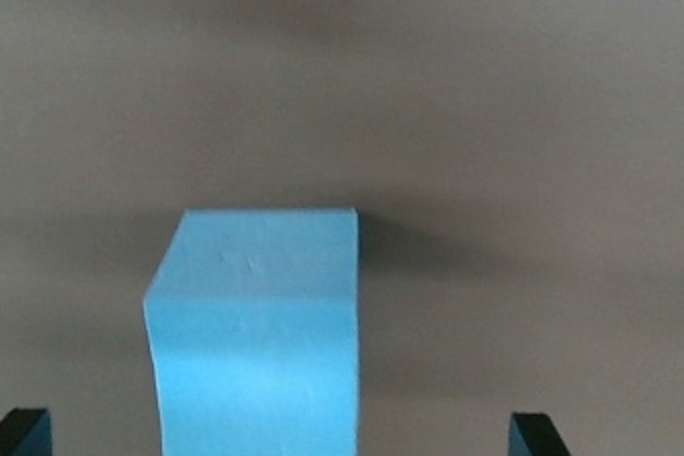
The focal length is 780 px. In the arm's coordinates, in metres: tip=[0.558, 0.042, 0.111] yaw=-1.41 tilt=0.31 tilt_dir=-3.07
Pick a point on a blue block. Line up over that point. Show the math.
Blue block: at (253, 295)
Where the gripper would land: (311, 184)
Gap right in the picture ≈ -0.015 m
Gap up in the picture ≈ -0.011 m
Picture right, in the arm's axes = (cos(yaw), sin(yaw)) = (cos(-1.41), sin(-1.41)) = (0.160, -0.987)
Picture up, in the arm's axes = (-sin(yaw), cos(yaw)) = (0.987, 0.160)
Move = gap right × picture right + gap up × picture up = -0.015 × (0.160, -0.987) + (-0.011) × (0.987, 0.160) = (-0.013, 0.013) m
Goal = tip + move = (0.558, 0.042) + (-0.013, 0.013) = (0.545, 0.055) m
Length of the move = √((-0.013)² + 0.013²) = 0.018 m
Lined up before the move (within 0.02 m)? 0.018 < 0.02, so yes
